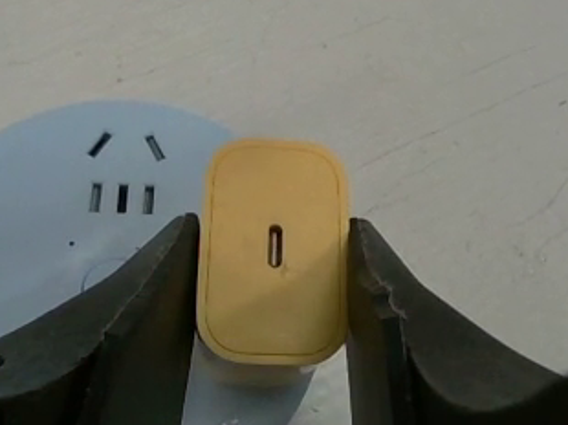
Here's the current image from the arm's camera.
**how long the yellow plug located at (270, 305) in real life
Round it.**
4 cm

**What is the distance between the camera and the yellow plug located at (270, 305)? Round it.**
12 cm

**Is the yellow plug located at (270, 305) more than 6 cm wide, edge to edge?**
no

